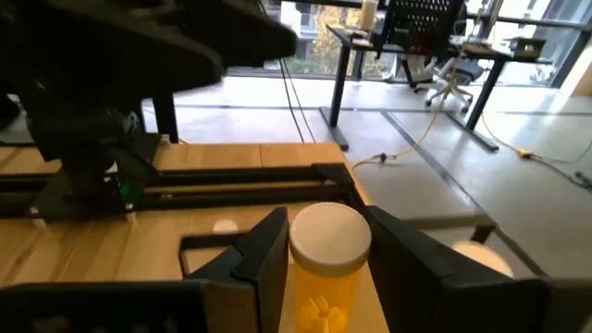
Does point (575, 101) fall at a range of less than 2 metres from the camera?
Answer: no
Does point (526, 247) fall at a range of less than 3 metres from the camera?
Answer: yes
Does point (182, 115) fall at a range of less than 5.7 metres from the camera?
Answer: yes
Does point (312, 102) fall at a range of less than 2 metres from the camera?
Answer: no
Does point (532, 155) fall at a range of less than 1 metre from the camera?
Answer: no
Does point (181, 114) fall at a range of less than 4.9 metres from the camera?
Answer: yes
